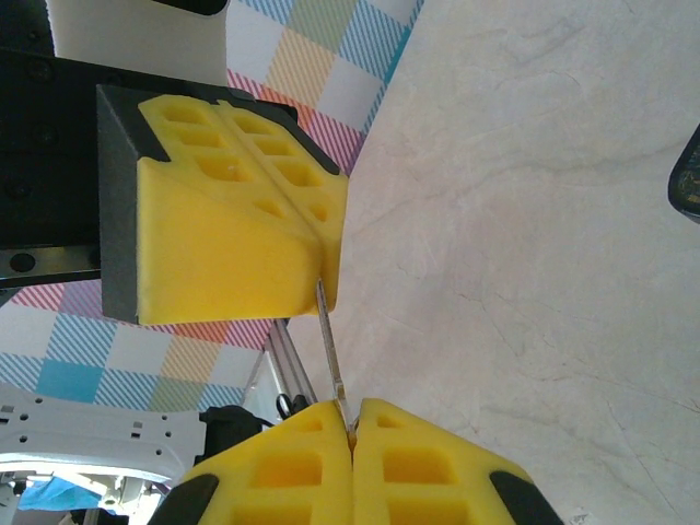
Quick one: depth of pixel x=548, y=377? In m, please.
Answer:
0.285
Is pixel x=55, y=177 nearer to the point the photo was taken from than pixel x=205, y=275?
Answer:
no
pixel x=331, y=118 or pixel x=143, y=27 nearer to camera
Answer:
pixel x=143, y=27
